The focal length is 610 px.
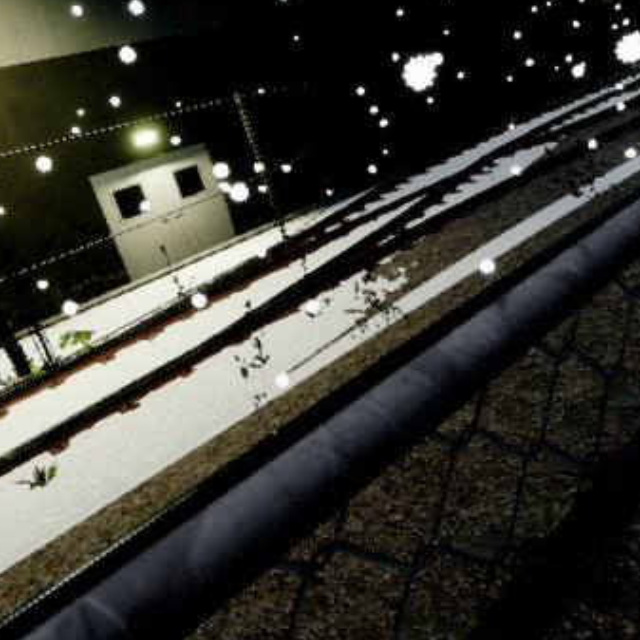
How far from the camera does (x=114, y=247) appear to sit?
13.5m

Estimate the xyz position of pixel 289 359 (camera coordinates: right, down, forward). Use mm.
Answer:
(-306, 391, 6209)

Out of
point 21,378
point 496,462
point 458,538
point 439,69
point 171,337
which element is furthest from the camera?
point 439,69

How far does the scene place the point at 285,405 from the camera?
529cm

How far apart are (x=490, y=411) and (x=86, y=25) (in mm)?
12676

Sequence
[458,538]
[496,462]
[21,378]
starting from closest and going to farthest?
[458,538] < [496,462] < [21,378]

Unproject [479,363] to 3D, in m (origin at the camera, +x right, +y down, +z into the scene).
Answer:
(0.10, 0.03, 0.39)

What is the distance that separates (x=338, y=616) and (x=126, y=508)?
2.22 meters

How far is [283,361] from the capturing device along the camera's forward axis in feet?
20.3

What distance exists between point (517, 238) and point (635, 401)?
4.76 metres

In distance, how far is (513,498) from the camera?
325 centimetres

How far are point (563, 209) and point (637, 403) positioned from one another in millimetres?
5711

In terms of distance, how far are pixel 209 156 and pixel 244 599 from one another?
42.6 ft

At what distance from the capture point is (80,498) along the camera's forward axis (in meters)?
4.85

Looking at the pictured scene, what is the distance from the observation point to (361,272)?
810 cm

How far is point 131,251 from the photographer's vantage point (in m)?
13.8

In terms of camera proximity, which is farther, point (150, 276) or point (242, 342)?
point (150, 276)

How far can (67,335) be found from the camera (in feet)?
32.6

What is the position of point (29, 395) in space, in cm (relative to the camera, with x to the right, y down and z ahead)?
(-353, 91, 747)

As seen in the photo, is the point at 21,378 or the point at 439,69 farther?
the point at 439,69

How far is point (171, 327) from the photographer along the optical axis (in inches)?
335

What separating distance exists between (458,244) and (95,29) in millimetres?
9712

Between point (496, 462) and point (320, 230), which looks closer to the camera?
point (496, 462)
